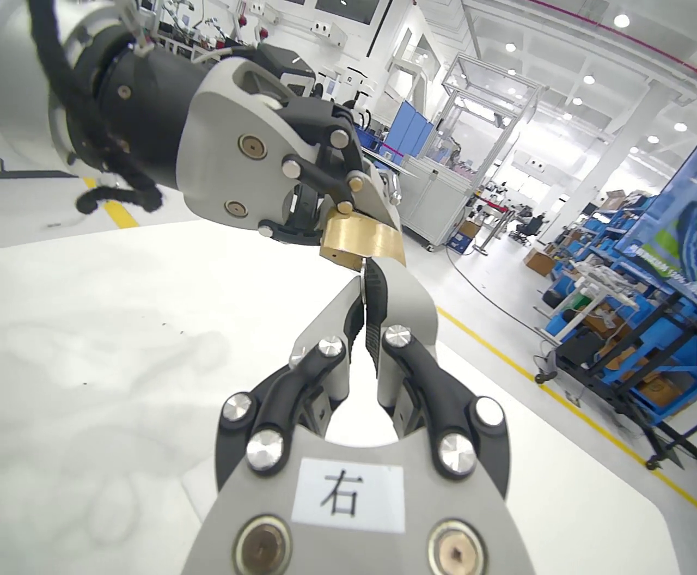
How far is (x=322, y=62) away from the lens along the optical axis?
5.854 m

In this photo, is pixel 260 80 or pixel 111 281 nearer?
pixel 260 80

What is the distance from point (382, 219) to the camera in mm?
154

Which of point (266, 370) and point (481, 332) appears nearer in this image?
point (266, 370)

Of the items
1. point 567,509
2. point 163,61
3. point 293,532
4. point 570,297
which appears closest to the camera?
point 293,532

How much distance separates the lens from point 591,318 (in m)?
2.471

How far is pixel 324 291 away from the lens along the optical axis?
468mm

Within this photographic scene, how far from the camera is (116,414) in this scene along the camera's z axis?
20.5 centimetres

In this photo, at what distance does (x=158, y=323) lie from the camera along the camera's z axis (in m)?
0.290

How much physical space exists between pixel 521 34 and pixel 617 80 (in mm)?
1975

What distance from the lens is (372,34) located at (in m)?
5.272

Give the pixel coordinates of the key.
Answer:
(363, 267)

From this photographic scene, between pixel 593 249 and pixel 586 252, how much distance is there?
22.26 inches

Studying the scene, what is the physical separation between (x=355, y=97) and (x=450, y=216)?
8.158 ft

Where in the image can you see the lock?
[363, 242]

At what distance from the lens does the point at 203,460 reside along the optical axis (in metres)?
0.207

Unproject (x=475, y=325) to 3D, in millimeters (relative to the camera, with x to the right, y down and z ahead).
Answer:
(1054, 510, 2210)

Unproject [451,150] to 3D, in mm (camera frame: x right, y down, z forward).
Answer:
(1212, -1424, 3190)

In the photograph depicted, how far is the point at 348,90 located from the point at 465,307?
375.4cm
